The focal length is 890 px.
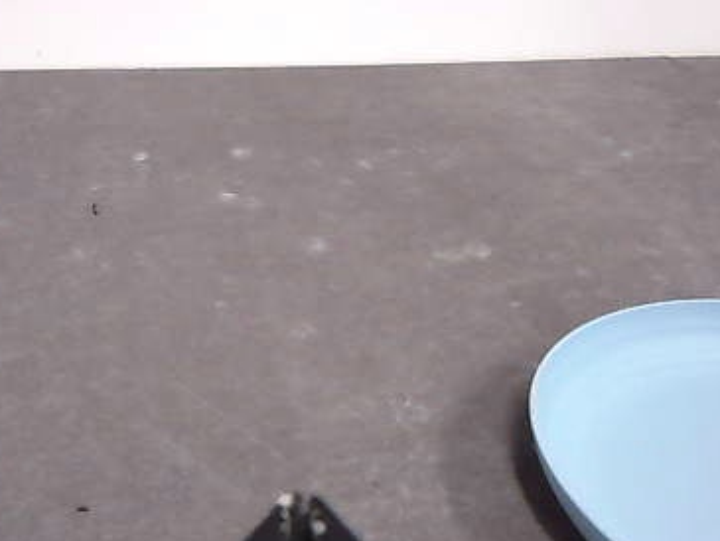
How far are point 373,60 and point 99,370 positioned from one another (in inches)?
20.27

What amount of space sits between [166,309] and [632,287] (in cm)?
23.3

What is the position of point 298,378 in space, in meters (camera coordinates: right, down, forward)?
(-0.025, 0.045, 0.370)

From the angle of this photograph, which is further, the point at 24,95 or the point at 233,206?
the point at 24,95

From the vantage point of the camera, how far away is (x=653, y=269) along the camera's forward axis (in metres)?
0.48

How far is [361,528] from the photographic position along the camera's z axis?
29.5 centimetres

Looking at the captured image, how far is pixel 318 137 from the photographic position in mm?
634

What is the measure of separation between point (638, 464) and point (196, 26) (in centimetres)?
56.4

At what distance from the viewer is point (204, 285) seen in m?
0.44

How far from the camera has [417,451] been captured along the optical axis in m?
0.33

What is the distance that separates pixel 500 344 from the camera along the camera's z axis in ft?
1.33

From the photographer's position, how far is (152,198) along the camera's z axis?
0.52 meters

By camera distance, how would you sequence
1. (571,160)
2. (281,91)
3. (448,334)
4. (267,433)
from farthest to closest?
(281,91), (571,160), (448,334), (267,433)

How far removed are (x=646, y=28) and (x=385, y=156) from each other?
1.245 ft

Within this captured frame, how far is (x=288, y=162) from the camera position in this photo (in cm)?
58.9

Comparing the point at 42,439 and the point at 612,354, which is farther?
the point at 612,354

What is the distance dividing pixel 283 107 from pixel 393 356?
0.34 m

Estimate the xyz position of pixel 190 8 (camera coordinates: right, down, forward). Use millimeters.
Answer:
(-140, -214, 752)

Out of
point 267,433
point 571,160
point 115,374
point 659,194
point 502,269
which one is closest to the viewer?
point 267,433

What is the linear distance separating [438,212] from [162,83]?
30.1 cm

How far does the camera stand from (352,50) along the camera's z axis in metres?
0.80

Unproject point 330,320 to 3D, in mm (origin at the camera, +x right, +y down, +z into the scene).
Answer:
(-14, 23, 414)

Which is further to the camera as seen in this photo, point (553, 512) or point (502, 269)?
point (502, 269)
